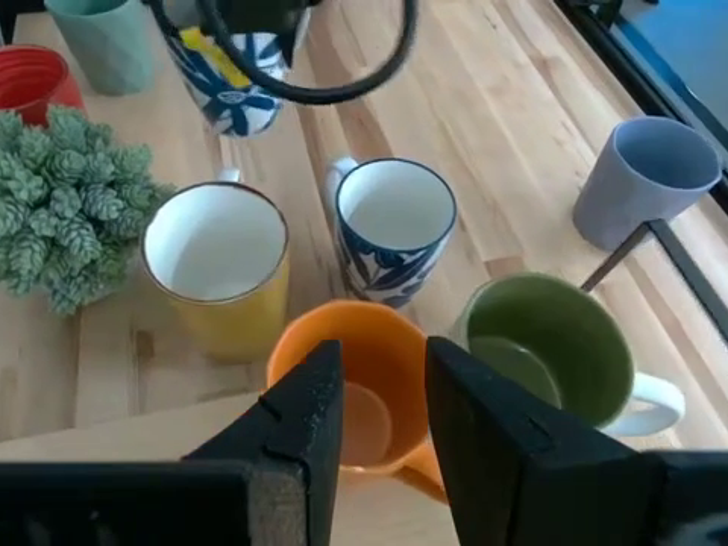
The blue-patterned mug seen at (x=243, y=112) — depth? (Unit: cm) The blue-patterned mug seen at (x=243, y=112) sits about 36.9 centimeters away.
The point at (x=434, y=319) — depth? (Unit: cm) The point at (x=434, y=319) sits about 42.6 centimeters away.
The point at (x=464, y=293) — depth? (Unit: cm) The point at (x=464, y=293) sits about 44.3 centimeters away.
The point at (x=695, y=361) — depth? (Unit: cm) The point at (x=695, y=361) sits about 43.0 centimeters away.
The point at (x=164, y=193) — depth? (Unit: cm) The point at (x=164, y=193) sits about 35.9 centimeters away.
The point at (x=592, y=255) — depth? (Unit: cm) The point at (x=592, y=255) sits about 48.1 centimeters away.
